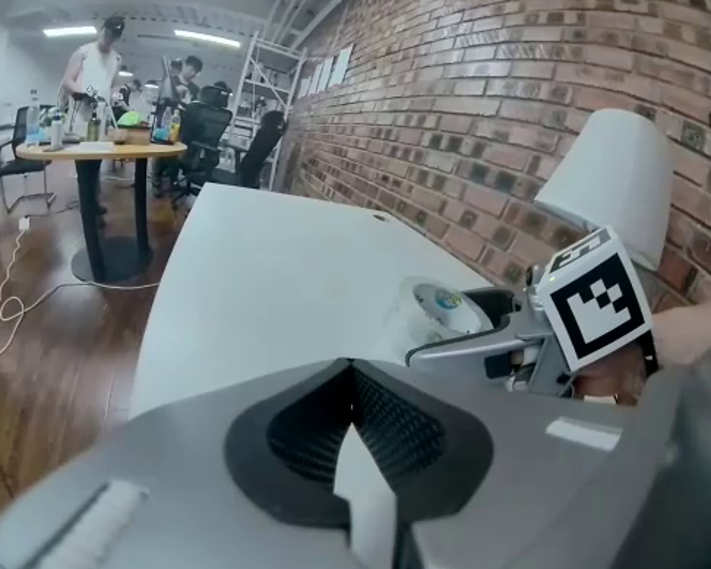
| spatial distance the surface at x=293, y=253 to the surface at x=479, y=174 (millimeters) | 476 |
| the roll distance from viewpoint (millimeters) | 238 |
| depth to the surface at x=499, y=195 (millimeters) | 425 |
